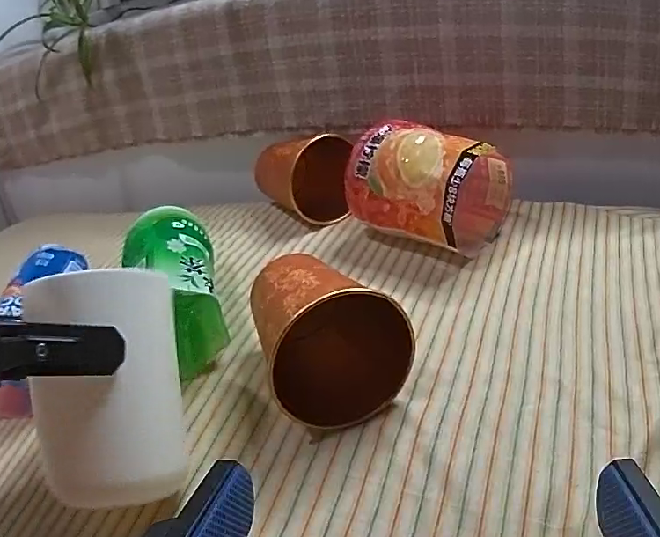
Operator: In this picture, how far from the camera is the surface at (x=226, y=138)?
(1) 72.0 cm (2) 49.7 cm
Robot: 2
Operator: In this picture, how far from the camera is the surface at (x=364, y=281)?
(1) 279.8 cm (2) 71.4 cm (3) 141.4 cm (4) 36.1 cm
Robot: 4
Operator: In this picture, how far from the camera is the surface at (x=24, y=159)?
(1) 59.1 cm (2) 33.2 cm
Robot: 1
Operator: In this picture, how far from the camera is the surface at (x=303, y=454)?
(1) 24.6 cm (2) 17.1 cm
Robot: 1
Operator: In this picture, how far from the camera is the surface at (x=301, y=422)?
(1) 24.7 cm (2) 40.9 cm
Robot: 1
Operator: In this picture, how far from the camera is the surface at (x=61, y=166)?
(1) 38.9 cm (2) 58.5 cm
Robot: 2
